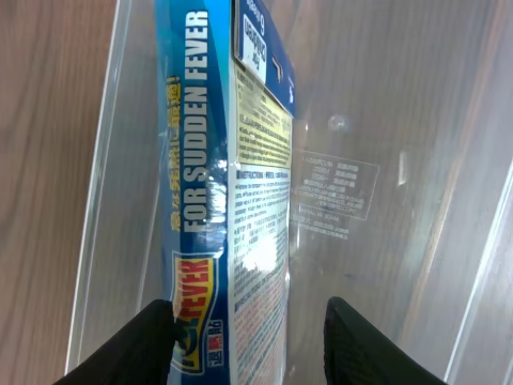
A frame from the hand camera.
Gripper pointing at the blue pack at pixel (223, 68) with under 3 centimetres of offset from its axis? no
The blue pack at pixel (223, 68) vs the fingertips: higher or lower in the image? higher
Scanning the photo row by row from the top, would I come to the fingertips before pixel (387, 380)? yes
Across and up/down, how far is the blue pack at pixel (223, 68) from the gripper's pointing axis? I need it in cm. left: 0.3 and up: 6.2
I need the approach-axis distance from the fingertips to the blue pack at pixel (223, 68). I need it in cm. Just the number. 2.4
